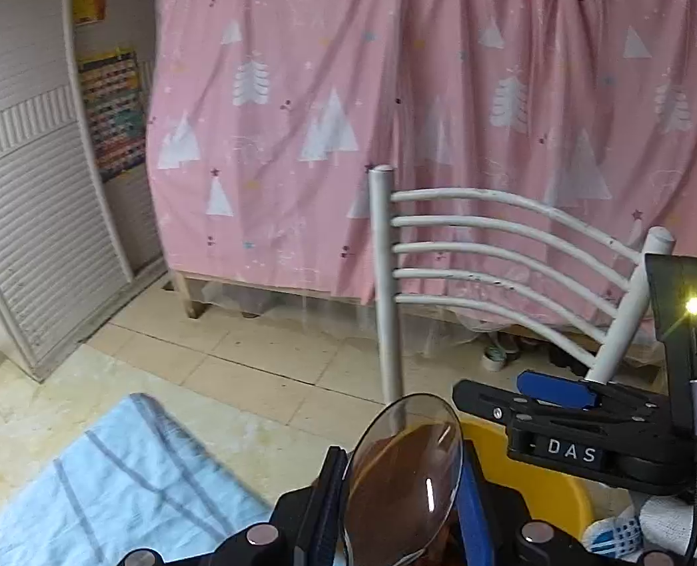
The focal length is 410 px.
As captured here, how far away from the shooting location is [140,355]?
1602 mm

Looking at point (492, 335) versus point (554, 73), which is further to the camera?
point (492, 335)

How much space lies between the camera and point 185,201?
1.456 m

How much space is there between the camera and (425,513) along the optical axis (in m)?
0.098

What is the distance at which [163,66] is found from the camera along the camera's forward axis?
1.330 metres

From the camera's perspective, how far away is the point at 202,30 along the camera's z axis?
1210 mm

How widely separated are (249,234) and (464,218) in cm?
105.4

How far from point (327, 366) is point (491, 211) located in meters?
0.759

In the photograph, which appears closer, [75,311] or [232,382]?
[232,382]

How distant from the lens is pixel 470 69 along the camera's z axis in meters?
0.997

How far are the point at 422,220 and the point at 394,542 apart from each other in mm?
438

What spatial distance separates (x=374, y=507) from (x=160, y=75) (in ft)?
5.628

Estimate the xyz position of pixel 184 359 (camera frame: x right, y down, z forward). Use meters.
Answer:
(-0.671, 0.283, 1.549)

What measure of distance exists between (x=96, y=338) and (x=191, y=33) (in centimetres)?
143.6

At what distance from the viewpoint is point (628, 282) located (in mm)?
359

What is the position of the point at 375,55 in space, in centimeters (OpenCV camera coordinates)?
(5.5, -65.7, 104.5)

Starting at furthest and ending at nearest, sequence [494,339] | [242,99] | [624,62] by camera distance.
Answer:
[494,339] > [242,99] > [624,62]

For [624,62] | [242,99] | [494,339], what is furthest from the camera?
[494,339]

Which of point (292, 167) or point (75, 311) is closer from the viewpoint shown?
point (292, 167)

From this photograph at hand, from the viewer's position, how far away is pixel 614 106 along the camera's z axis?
852mm

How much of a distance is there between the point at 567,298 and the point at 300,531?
112.7 cm

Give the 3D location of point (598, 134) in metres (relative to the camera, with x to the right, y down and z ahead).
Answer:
(0.640, -0.430, 0.902)

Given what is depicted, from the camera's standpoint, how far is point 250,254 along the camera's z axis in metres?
1.440
